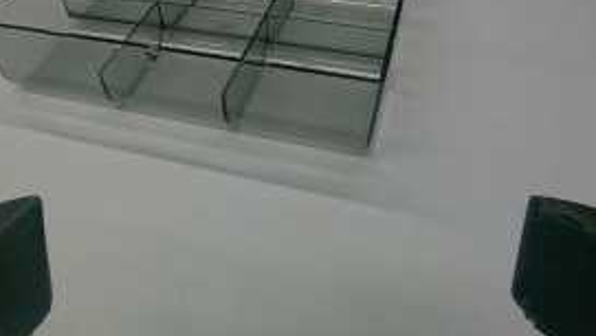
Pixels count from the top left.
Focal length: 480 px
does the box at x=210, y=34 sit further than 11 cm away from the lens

yes

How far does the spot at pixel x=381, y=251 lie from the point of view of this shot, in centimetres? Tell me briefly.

The depth of the spot at pixel x=381, y=251 is 17.7 cm.

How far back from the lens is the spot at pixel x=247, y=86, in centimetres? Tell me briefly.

The estimated depth of the spot at pixel x=247, y=86 from the camera is 18.4 cm.

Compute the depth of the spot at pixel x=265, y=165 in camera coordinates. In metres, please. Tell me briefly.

The spot at pixel x=265, y=165 sits 0.203 m from the camera.

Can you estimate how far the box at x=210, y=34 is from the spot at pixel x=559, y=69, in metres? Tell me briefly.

The distance separating the spot at pixel x=559, y=69 and the box at x=210, y=34 is roughly 0.176 m.

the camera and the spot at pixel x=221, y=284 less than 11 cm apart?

no

